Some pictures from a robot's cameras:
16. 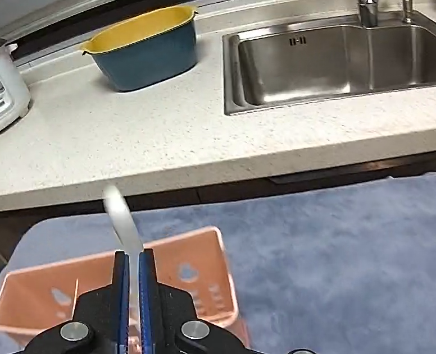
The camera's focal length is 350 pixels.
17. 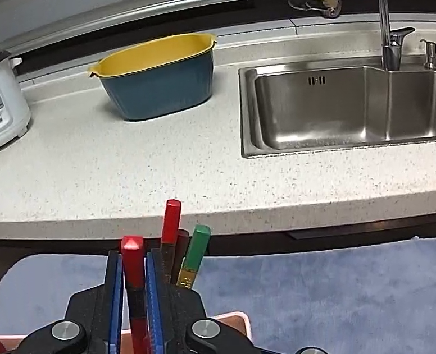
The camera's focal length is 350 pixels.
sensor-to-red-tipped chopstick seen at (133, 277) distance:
0.116m.
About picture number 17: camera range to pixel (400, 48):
0.741m.
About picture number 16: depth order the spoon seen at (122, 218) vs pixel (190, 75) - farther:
Pixel (190, 75).
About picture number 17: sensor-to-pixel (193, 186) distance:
0.477m.
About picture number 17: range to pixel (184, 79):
0.648m.
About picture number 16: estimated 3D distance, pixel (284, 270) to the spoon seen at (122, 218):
0.280m.
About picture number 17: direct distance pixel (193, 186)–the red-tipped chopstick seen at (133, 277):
0.363m.
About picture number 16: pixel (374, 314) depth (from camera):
0.305m.
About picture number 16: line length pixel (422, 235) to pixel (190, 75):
0.549m.
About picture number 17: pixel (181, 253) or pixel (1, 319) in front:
Pixel (181, 253).
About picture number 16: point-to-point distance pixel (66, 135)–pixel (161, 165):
0.276m.
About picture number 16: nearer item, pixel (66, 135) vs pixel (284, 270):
Pixel (284, 270).
